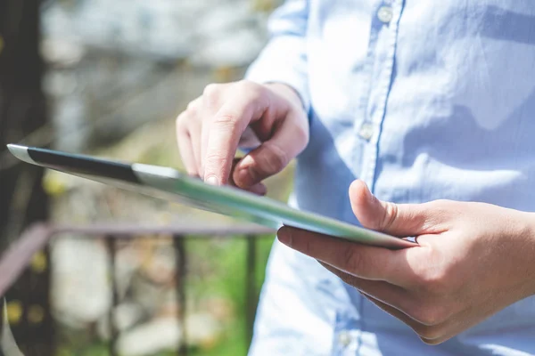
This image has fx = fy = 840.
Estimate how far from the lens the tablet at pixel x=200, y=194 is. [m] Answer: 0.438m
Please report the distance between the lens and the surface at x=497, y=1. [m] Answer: 0.647m
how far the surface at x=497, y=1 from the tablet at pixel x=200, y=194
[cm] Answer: 33.0cm
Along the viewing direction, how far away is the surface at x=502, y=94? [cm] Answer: 65.4cm
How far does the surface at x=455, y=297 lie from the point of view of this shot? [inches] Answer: 23.1in
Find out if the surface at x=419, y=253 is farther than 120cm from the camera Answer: no
